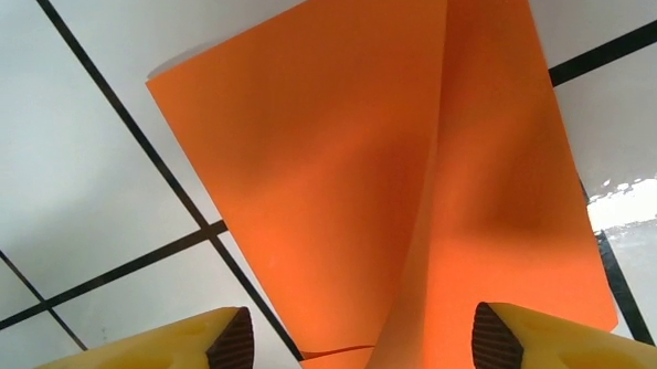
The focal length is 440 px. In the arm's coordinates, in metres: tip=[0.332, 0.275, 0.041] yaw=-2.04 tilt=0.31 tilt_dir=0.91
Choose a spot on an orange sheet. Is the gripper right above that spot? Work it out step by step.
Orange sheet: pixel (373, 141)
Where the gripper would land: (392, 253)
Error right in the image ≈ -0.005 m
Error up in the image ≈ 0.032 m
Image right, in the arm's axes = (cos(yaw), sin(yaw)) = (cos(-2.04), sin(-2.04)) = (-0.452, -0.892)
Image up, in the arm's axes = (-sin(yaw), cos(yaw)) = (0.892, -0.452)
Move = error right * image right + error up * image up = -0.005 * (-0.452, -0.892) + 0.032 * (0.892, -0.452) = (0.031, -0.010) m
New position = tip + move = (0.332, 0.275) + (0.031, -0.010) = (0.363, 0.265) m
Length of the move = sqrt(0.031^2 + (-0.010)^2) = 0.033 m
Lined up (within 0.02 m)? 0.033 >= 0.02, so no
